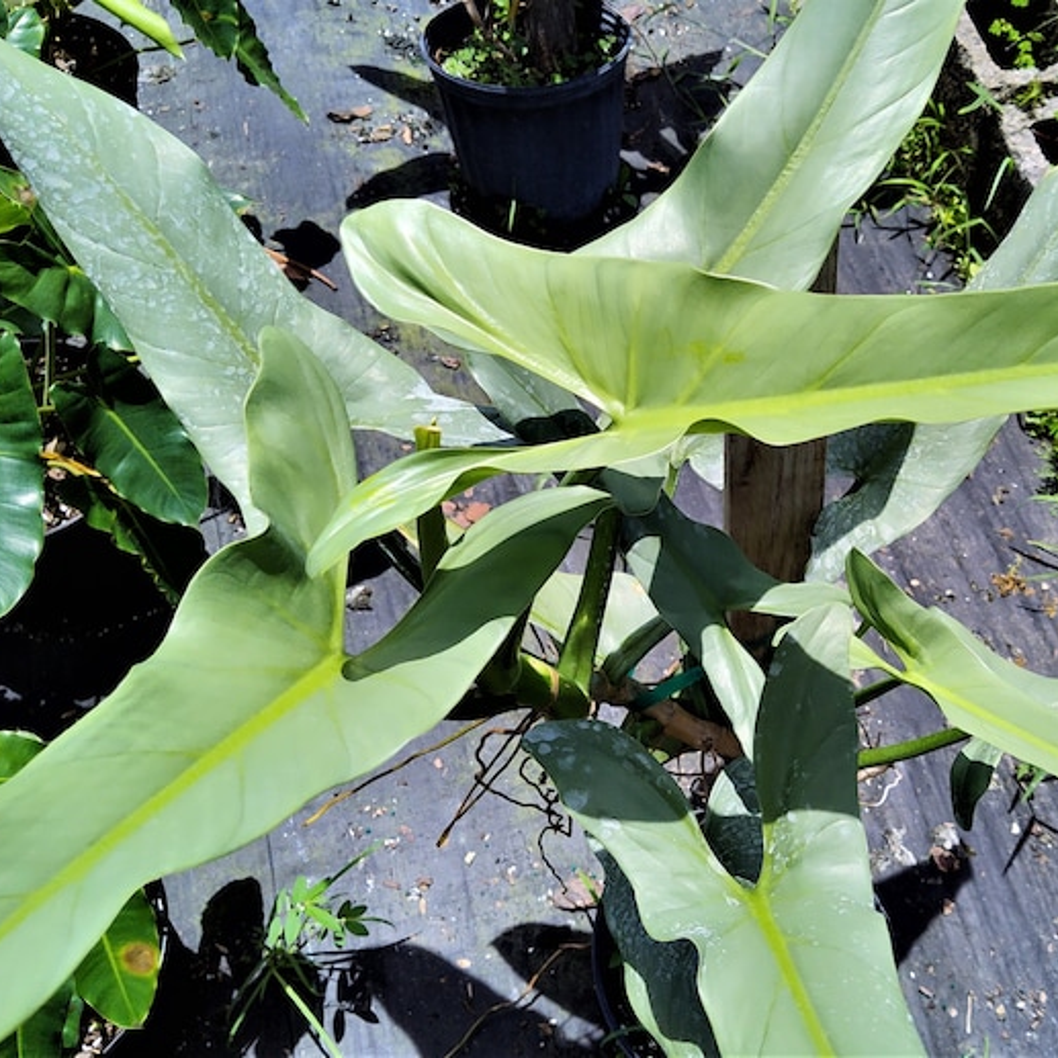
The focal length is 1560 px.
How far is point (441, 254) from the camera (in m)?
0.65
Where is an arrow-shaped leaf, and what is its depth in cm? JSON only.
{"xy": [183, 260], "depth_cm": 72.9}
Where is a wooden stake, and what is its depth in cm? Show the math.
Position in the image: (772, 500)
Opposite edges: (752, 647), (833, 250)
Size in the image = √((833 − 752)² + (647 − 250)²) = 405 px
Physical size ≈ 22.1 cm
Distance = focal length × physical size / size in the image = 1560 × 22.1 / 405 = 85.1 cm
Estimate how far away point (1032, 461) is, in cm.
145.9
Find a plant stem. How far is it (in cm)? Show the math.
Position in the image: (590, 602)
Opposite edges: (574, 684), (612, 508)
Size in the image = √((612 − 574)² + (684 − 508)²) = 180 px
Physical size ≈ 9.1 cm
Distance = focal length × physical size / size in the image = 1560 × 9.1 / 180 = 78.9 cm
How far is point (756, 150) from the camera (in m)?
0.71
